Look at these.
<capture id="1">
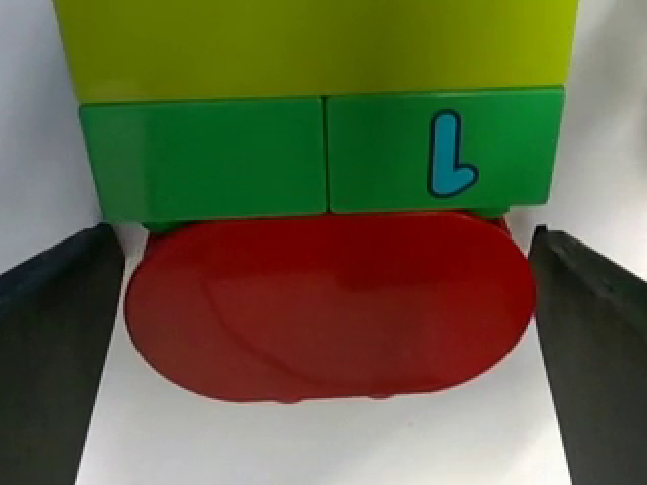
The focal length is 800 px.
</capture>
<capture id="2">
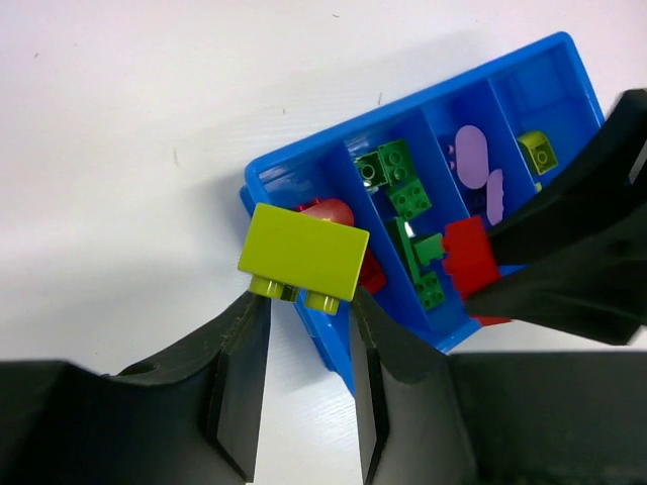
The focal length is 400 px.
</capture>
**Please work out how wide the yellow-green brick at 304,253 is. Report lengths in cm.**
3.1 centimeters

